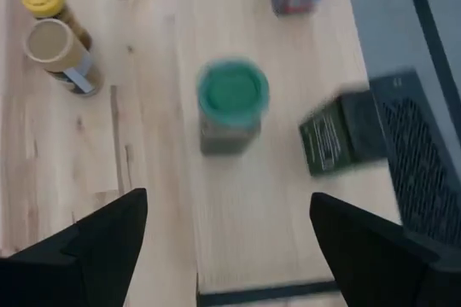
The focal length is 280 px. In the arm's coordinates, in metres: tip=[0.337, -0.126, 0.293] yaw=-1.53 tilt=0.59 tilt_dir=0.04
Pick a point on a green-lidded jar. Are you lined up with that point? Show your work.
Green-lidded jar: pixel (232, 86)
Going straight down, the gripper lands at: (216, 213)
Error right in the picture ~ 0.006 m
Error up in the picture ~ 0.073 m
Picture right, in the arm's axes = (cos(yaw), sin(yaw)) = (cos(-1.53), sin(-1.53)) = (0.041, -0.999)
Picture up, in the arm's axes = (-sin(yaw), cos(yaw)) = (0.999, 0.041)
Move = error right * picture right + error up * picture up = 0.006 * (0.041, -0.999) + 0.073 * (0.999, 0.041) = (0.073, -0.003) m
Target = tip + move = (0.337, -0.126) + (0.073, -0.003) = (0.410, -0.129) m
Distance to move = sqrt(0.073**2 + (-0.003)**2) = 0.073 m
Lined up (within 0.02 m)? 0.073 >= 0.02, so no
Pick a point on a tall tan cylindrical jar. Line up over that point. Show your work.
Tall tan cylindrical jar: pixel (54, 48)
Going straight down, the gripper lands at: (216, 213)
Error right in the picture ~ -0.191 m
Error up in the picture ~ 0.194 m
Picture right, in the arm's axes = (cos(yaw), sin(yaw)) = (cos(-1.53), sin(-1.53)) = (0.041, -0.999)
Picture up, in the arm's axes = (-sin(yaw), cos(yaw)) = (0.999, 0.041)
Move = error right * picture right + error up * picture up = -0.191 * (0.041, -0.999) + 0.194 * (0.999, 0.041) = (0.186, 0.199) m
Target = tip + move = (0.337, -0.126) + (0.186, 0.199) = (0.523, 0.073) m
Distance to move = sqrt(0.186**2 + 0.199**2) = 0.272 m
Already lined up (within 0.02 m)? 0.272 >= 0.02, so no
